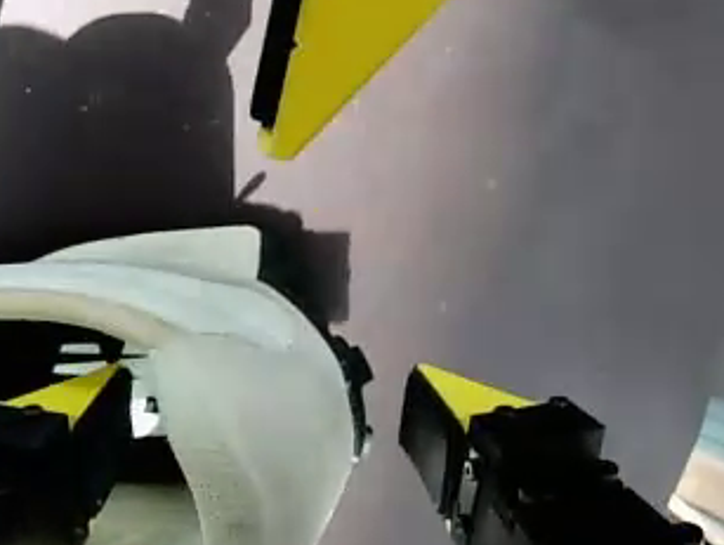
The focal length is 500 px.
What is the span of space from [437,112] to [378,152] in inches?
1.16

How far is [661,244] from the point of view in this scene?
0.219 meters

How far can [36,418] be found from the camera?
65 millimetres

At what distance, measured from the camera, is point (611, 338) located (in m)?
0.214

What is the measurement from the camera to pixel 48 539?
2.16 inches

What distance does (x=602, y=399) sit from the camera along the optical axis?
8.51 inches

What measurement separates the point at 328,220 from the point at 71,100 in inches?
4.13

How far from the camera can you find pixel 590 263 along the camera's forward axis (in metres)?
0.207

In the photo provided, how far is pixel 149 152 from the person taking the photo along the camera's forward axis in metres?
0.160

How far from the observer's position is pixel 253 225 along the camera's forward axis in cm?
17.1

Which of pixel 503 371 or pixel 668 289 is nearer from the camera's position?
pixel 503 371

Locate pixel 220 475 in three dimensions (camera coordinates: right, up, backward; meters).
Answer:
(-0.019, -0.031, -0.068)

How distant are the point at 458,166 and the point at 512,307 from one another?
61 mm

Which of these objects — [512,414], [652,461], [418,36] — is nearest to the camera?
[512,414]

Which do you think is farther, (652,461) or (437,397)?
(652,461)

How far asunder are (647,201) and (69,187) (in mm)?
252

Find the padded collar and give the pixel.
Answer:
(255, 406)

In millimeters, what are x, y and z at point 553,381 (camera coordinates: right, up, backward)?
(85, -50, -207)
